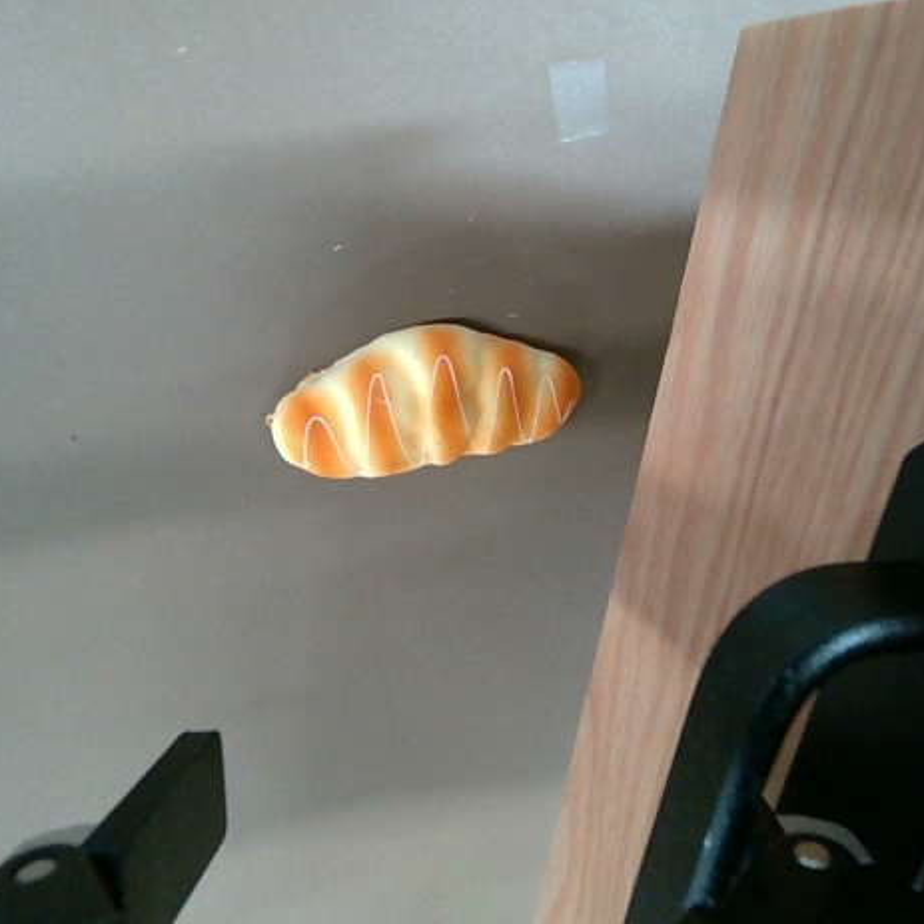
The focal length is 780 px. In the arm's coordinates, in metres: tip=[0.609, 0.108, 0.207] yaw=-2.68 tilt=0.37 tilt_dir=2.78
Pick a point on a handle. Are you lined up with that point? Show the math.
Handle: at (819, 667)
Going straight down, the gripper lands at: (361, 413)
Offset right in the image ≈ 0.043 m
Offset up in the image ≈ 0.044 m, ignoring height (the point only appears below the landing spot because of the viewpoint)
Image right, in the arm's axes = (cos(yaw), sin(yaw)) = (cos(-2.68), sin(-2.68)) = (-0.895, -0.445)
Image up, in the arm's axes = (-sin(yaw), cos(yaw)) = (0.445, -0.895)
Move = offset right × image right + offset up × image up = 0.043 × (-0.895, -0.445) + 0.044 × (0.445, -0.895) = (-0.019, -0.059) m
Goal = tip + move = (0.609, 0.108) + (-0.019, -0.059) = (0.590, 0.049) m
Length of the move = √((-0.019)² + (-0.059)²) = 0.062 m
Lined up (within 0.02 m)? 0.062 ≥ 0.02, so no
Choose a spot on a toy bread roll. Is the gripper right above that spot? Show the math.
Toy bread roll: at (422, 400)
Going straight down, the gripper lands at: (361, 413)
Offset right in the image ≈ 0.025 m
Offset up in the image ≈ 0.004 m
Image right, in the arm's axes = (cos(yaw), sin(yaw)) = (cos(-2.68), sin(-2.68)) = (-0.895, -0.445)
Image up, in the arm's axes = (-sin(yaw), cos(yaw)) = (0.445, -0.895)
Move = offset right × image right + offset up × image up = 0.025 × (-0.895, -0.445) + 0.004 × (0.445, -0.895) = (-0.021, -0.015) m
Goal = tip + move = (0.609, 0.108) + (-0.021, -0.015) = (0.588, 0.093) m
Length of the move = √((-0.021)² + (-0.015)²) = 0.026 m
Lined up (within 0.02 m)? 0.026 ≥ 0.02, so no
